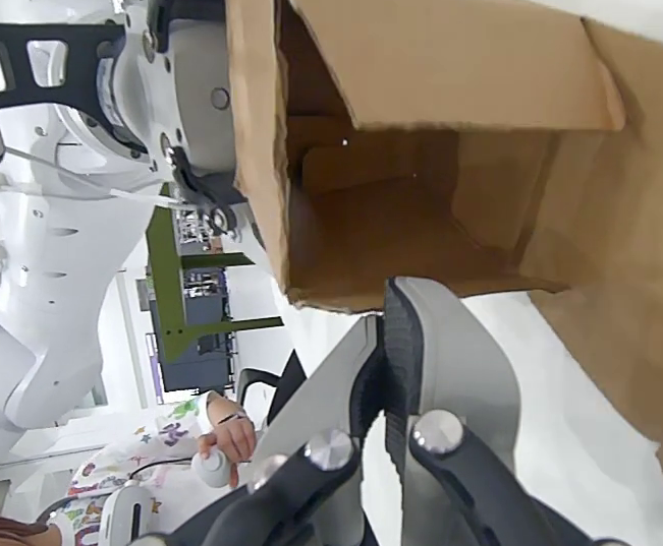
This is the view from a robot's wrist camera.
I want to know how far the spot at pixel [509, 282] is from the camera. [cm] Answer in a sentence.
I'd say 13.8 centimeters.

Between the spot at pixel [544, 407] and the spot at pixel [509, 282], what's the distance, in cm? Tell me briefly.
Looks like 4.5 centimeters.

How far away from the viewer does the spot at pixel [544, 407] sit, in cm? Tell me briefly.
Maybe 14.7 centimeters.

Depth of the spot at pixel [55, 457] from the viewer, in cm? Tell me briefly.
Roughly 508.8 centimeters.

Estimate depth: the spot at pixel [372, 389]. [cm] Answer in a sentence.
The depth is 10.8 centimeters.

